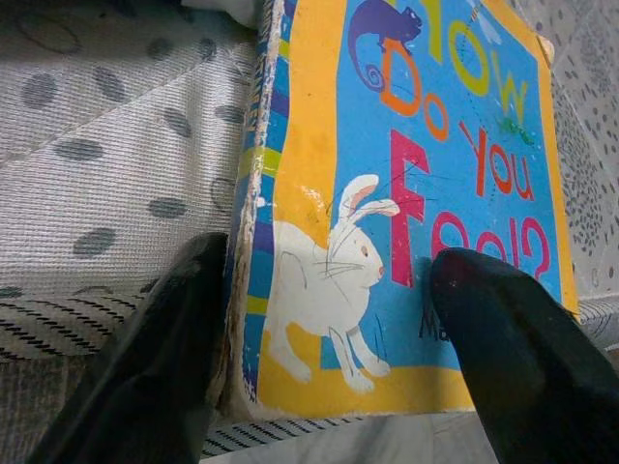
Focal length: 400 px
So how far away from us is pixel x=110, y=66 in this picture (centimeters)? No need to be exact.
10 cm, roughly.
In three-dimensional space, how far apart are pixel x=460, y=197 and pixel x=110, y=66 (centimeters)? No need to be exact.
Close to 11 cm.
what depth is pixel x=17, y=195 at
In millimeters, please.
Roughly 82 mm.
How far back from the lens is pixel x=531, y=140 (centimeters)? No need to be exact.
Pixel x=531, y=140 sits about 17 cm away.
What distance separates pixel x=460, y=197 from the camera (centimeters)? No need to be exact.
It's 13 cm away.
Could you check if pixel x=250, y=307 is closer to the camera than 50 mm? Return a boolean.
False
